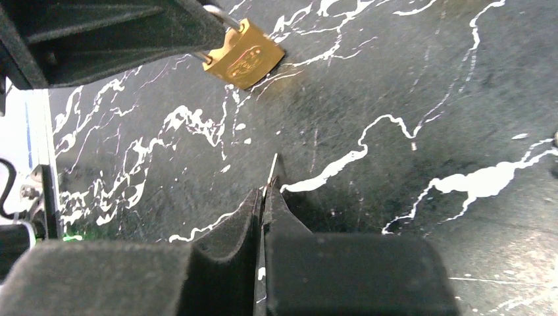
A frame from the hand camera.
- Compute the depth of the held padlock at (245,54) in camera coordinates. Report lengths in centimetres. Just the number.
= 15.6
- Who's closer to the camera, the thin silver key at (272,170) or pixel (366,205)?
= pixel (366,205)
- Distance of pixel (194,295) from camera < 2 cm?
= no
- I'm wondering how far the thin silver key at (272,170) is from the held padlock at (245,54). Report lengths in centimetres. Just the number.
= 6.6
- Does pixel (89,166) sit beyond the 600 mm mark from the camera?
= no
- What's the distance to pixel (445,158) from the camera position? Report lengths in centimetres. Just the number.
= 11.9
